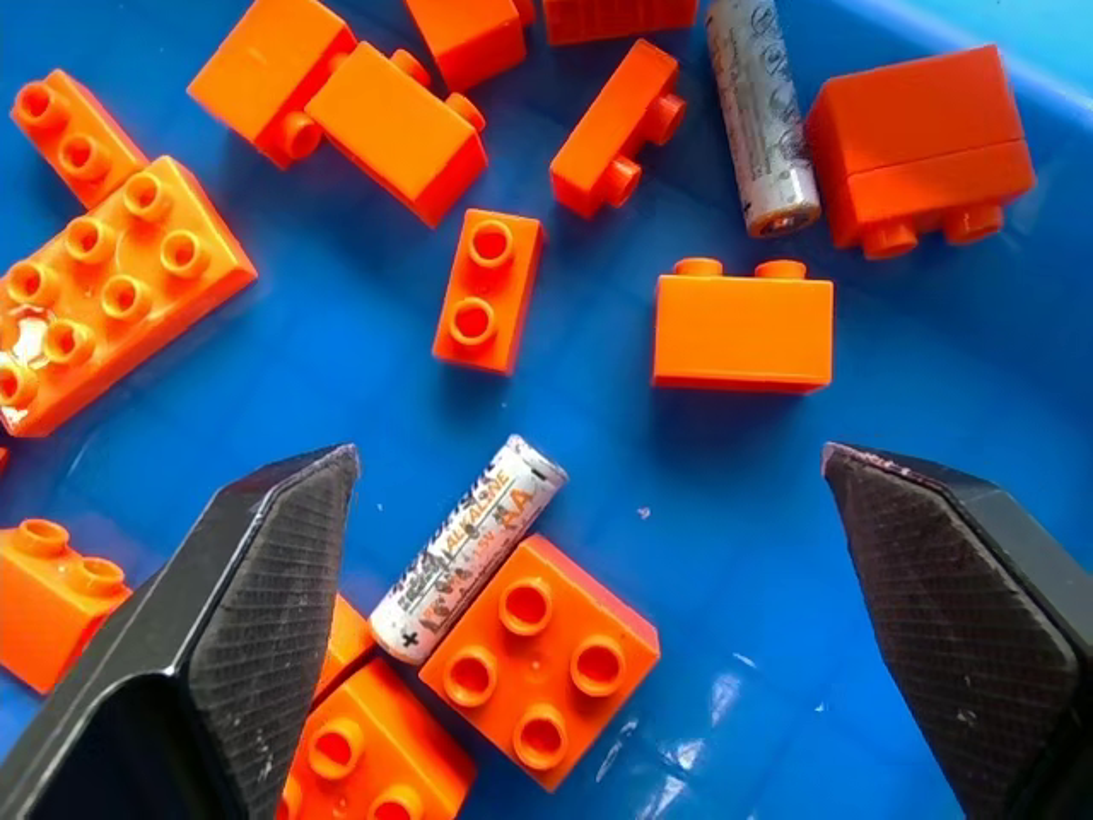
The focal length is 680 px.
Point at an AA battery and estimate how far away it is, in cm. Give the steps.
Location: (521, 479)
Edges: (387, 650), (541, 454)
Span in pixels = √((541 − 387)² + (650 − 454)²) = 249 px
True span ≈ 4.8 cm
Depth = focal length × true span / span in pixels = 680 × 4.8 / 249 = 13.1 cm
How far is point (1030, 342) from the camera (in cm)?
12.9
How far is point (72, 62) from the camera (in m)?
0.159
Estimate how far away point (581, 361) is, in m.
0.141
